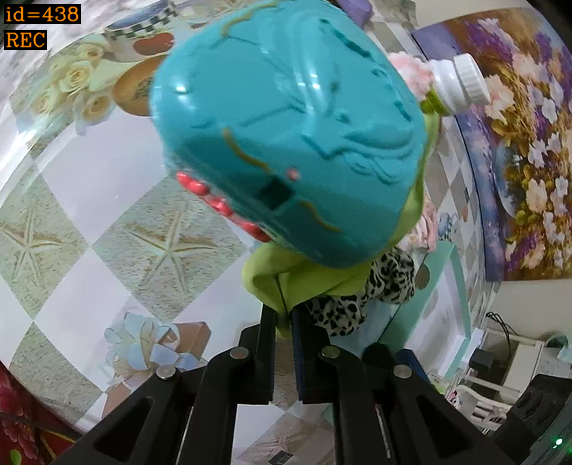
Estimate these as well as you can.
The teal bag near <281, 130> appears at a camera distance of 1.8 inches.
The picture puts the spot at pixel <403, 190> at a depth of 2.6 inches.
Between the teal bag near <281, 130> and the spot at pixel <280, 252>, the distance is 2.4 inches.
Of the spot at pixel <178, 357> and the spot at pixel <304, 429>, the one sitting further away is the spot at pixel <304, 429>.
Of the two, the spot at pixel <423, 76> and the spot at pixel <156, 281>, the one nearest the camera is the spot at pixel <156, 281>.
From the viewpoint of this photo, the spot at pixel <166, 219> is 4.4 inches away.
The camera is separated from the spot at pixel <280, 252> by 3.9 inches.
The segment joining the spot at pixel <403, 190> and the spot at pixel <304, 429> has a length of 8.8 inches.
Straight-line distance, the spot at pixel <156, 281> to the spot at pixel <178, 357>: 1.9 inches.
